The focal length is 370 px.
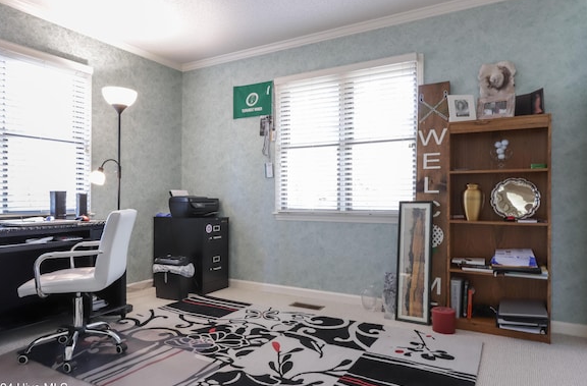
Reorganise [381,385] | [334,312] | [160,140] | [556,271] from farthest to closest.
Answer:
1. [160,140]
2. [334,312]
3. [556,271]
4. [381,385]

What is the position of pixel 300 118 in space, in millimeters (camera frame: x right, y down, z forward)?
(72, -796, 4007)

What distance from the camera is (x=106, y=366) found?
91.8 inches

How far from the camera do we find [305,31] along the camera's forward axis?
3811 mm

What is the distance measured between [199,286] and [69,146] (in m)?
1.89

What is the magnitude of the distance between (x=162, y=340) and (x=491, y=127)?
2915mm

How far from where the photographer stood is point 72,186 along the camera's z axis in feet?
12.1

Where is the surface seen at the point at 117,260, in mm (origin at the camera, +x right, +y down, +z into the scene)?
(-1192, 457, 2571)

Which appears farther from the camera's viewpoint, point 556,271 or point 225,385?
point 556,271

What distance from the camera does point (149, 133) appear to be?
444cm

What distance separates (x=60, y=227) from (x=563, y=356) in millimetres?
3612

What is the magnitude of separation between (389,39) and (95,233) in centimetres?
313

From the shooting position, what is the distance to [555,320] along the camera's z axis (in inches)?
112

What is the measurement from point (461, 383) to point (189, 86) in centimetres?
431

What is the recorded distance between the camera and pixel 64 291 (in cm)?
242

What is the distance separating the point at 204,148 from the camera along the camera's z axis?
4.67 metres

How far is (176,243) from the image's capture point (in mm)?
4150

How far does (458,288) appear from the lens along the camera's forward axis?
2970 millimetres

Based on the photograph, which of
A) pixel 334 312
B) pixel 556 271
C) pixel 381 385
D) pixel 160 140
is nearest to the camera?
pixel 381 385

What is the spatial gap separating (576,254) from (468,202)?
0.87m

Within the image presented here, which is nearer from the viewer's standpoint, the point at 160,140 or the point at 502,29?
the point at 502,29

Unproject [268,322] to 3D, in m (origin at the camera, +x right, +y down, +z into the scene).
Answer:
(-0.21, 1.08, 3.12)

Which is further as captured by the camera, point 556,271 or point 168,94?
point 168,94
